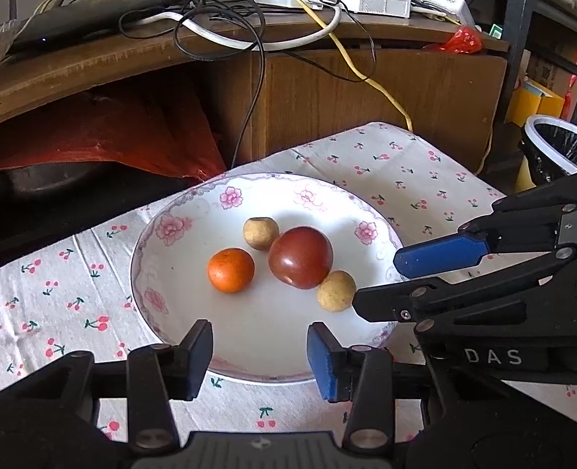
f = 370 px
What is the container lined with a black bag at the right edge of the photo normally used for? Holding rubbish
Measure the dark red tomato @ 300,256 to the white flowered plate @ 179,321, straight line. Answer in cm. 8.2
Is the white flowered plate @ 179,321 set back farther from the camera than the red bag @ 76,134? No
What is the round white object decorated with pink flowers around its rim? It is a plate.
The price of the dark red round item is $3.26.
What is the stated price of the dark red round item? $3.26
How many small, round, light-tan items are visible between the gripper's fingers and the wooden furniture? Two
